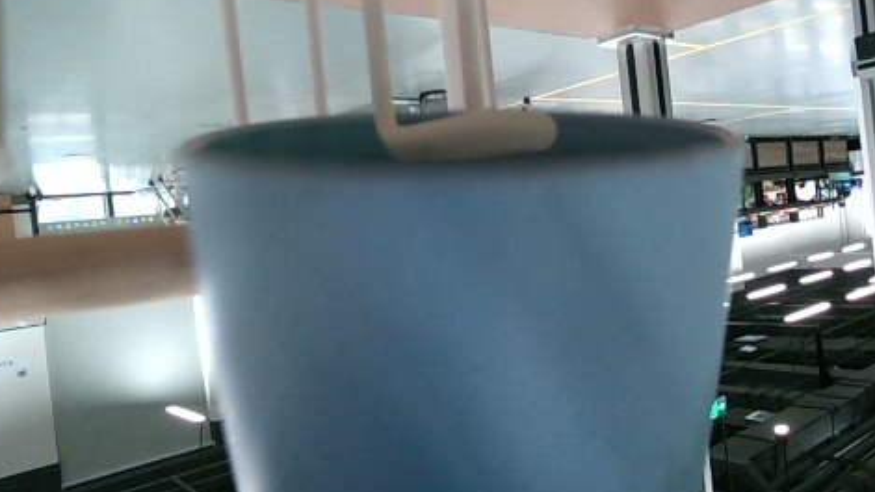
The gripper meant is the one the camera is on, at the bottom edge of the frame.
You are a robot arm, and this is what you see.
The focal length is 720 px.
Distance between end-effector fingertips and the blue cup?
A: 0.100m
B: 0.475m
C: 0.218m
A

